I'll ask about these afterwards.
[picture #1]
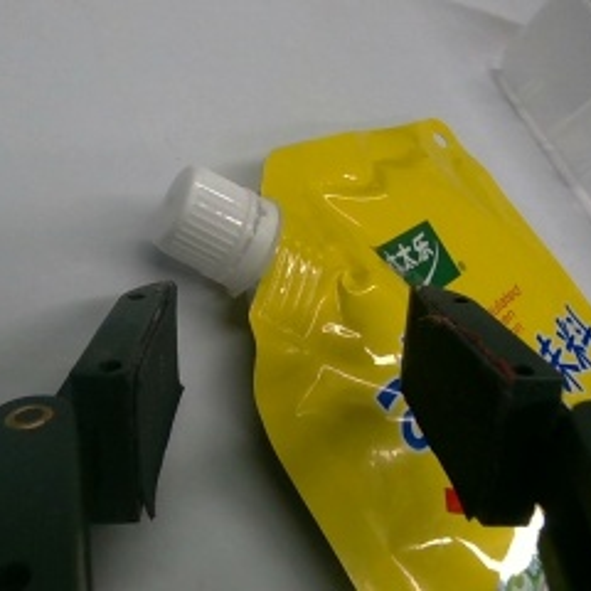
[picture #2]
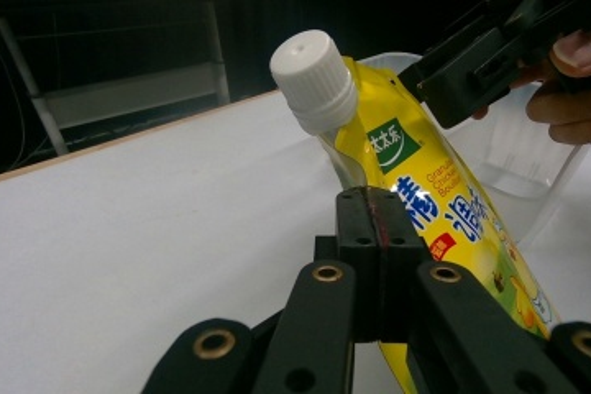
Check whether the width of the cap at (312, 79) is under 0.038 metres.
yes
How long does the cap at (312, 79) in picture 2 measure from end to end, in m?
0.037 metres
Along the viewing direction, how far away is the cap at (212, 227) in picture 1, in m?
0.116 metres
